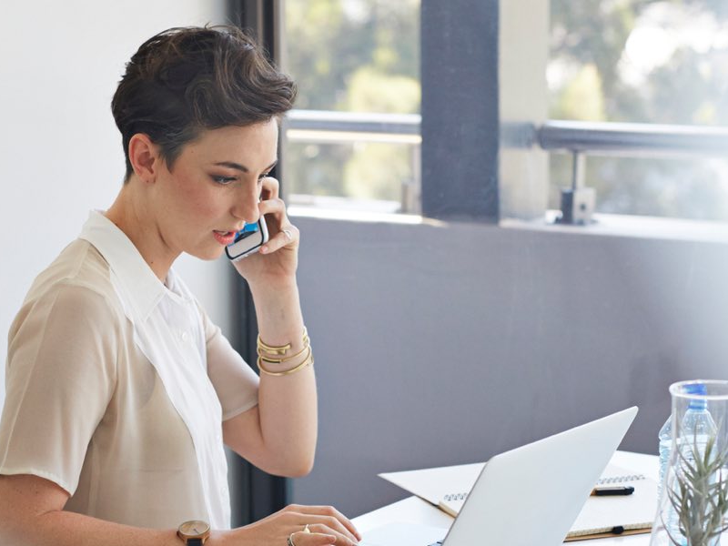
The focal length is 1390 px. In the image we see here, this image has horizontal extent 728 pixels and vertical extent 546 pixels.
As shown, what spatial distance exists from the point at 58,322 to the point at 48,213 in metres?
1.24

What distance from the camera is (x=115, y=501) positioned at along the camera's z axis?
1.58 metres

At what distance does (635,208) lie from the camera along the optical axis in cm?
288

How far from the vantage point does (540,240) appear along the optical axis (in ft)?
9.15

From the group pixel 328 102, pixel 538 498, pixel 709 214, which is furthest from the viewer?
pixel 328 102

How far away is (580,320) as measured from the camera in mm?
2767

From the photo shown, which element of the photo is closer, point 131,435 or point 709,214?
point 131,435

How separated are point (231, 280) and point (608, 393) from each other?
0.95 meters

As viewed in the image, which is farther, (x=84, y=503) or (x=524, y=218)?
(x=524, y=218)

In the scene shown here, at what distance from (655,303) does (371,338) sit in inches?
26.5

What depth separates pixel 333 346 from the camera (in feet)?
10.3

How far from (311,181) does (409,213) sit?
0.32 meters

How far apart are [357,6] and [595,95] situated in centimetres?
55

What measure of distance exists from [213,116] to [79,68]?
1.23 meters

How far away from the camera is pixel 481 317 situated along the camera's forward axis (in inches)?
114

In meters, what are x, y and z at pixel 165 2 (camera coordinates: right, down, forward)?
(-0.42, -0.58, 2.94)

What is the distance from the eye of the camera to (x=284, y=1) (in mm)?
3125

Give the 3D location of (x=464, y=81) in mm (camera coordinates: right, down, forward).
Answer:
(206, -393, 2852)

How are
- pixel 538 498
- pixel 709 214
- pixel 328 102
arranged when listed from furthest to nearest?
pixel 328 102, pixel 709 214, pixel 538 498

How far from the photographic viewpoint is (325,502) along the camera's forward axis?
3.22 m

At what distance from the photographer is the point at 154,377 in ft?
5.22

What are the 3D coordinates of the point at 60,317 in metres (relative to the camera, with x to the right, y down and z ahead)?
(-0.33, 0.05, 1.48)
